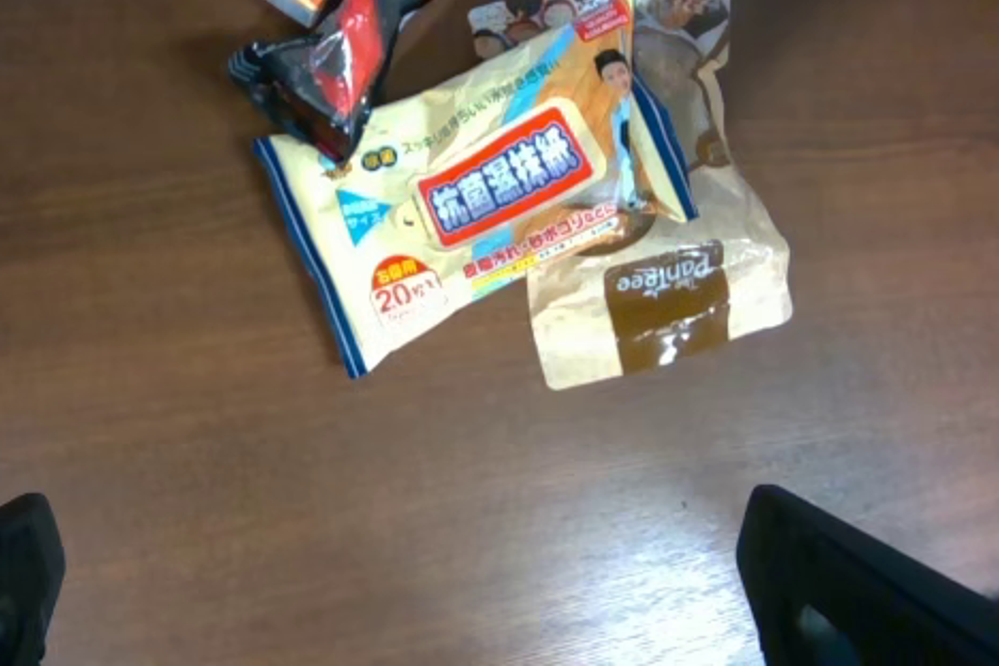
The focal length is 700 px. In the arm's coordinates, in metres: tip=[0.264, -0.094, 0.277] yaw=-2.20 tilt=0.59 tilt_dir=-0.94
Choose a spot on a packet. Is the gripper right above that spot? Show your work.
Packet: at (485, 186)
Where the gripper would land: (294, 396)
Gap right in the picture ~ 0.092 m
Gap up in the picture ~ 0.109 m
Picture right, in the arm's axes = (cos(yaw), sin(yaw)) = (cos(-2.20), sin(-2.20)) = (-0.589, -0.808)
Picture up, in the arm's axes = (-sin(yaw), cos(yaw)) = (0.808, -0.589)
Move = gap right * picture right + gap up * picture up = 0.092 * (-0.589, -0.808) + 0.109 * (0.808, -0.589) = (0.034, -0.139) m
New position = tip + move = (0.264, -0.094) + (0.034, -0.139) = (0.298, -0.233) m
Length of the move = sqrt(0.034**2 + (-0.139)**2) = 0.143 m
Lined up (within 0.02 m)? 0.143 >= 0.02, so no
